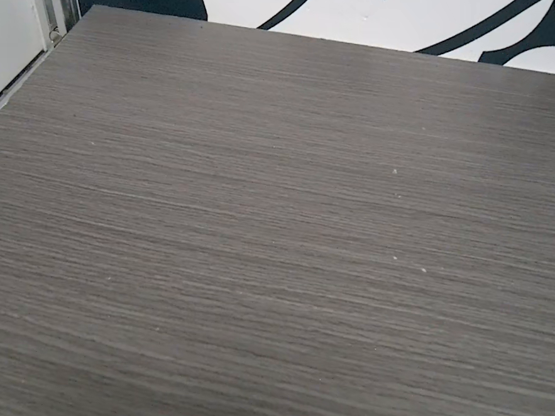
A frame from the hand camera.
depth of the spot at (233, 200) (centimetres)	25.0
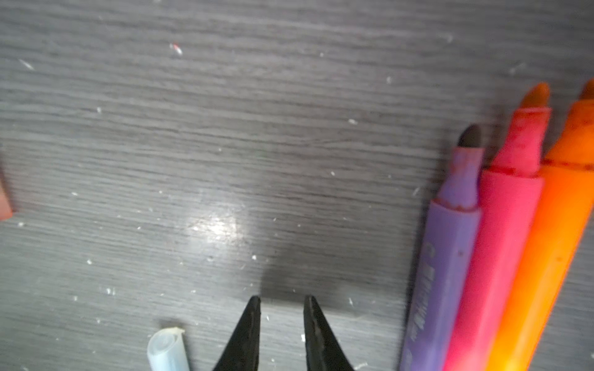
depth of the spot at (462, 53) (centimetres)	6.8
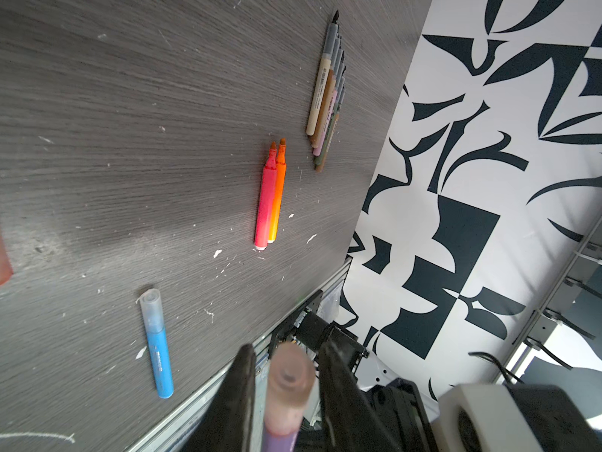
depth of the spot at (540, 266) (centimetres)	59.5
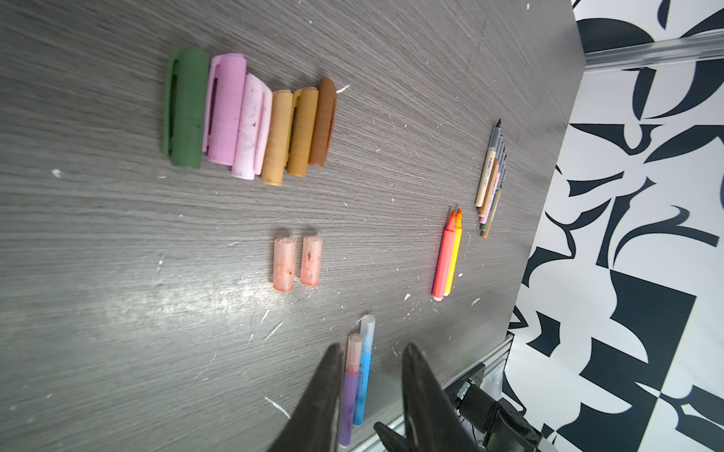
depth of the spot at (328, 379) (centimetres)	7.5
